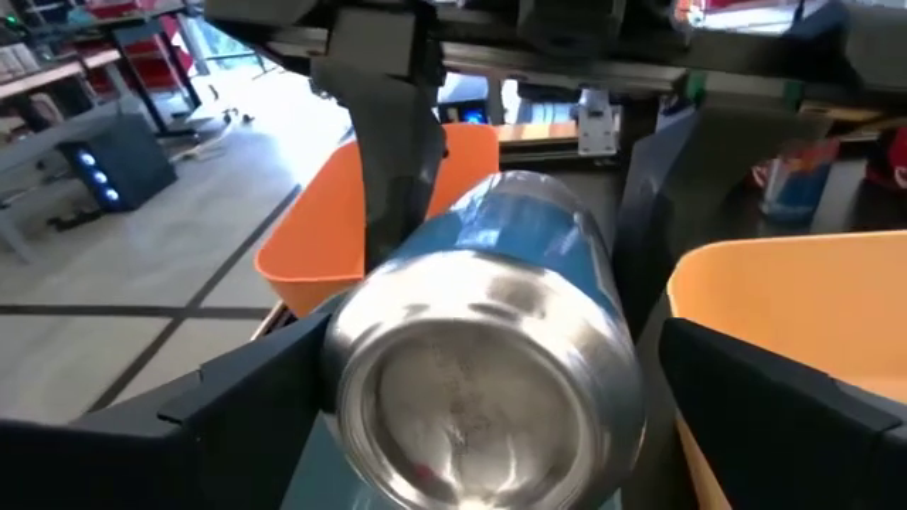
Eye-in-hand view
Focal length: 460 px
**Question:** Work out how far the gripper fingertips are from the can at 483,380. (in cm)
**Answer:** 3 centimeters

